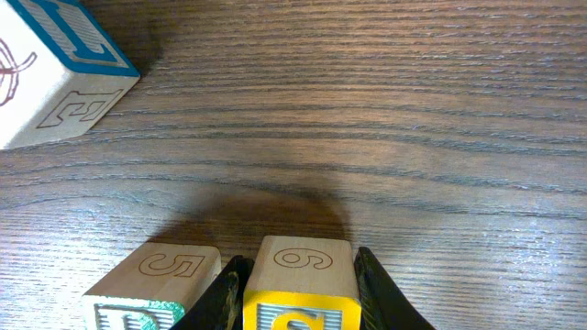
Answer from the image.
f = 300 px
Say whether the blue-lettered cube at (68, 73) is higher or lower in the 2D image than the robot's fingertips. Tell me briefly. In the 2D image, the blue-lettered cube at (68, 73) appears higher than the robot's fingertips.
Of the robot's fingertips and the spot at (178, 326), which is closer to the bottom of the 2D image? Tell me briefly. The spot at (178, 326) is nearer the bottom of the 2D image than the robot's fingertips.
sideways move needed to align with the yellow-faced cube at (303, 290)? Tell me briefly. Close to 0.3 cm right.
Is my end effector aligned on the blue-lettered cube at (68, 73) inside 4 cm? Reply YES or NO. NO
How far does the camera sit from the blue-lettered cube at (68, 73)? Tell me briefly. About 6.8 cm.
